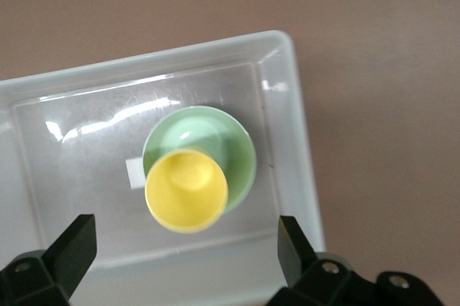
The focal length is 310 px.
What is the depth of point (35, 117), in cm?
36.6
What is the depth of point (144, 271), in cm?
36.9
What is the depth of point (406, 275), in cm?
9.7
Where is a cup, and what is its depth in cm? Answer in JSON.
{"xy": [186, 191], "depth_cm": 35.3}
